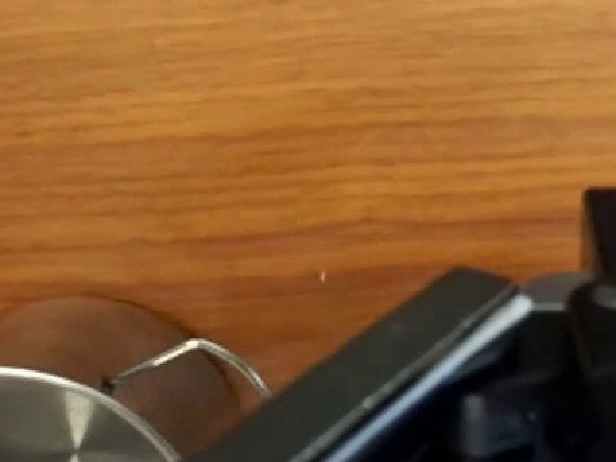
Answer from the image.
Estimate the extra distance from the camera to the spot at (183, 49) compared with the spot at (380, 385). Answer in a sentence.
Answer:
With the spot at (380, 385) set to zero depth, the spot at (183, 49) sits at 6.0 in.
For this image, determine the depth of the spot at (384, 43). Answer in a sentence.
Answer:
From the look of it, the spot at (384, 43) is 10.2 in from the camera.
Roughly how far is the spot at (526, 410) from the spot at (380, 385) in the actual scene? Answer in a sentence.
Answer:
The real-world distance between the spot at (526, 410) and the spot at (380, 385) is approximately 0.9 in.
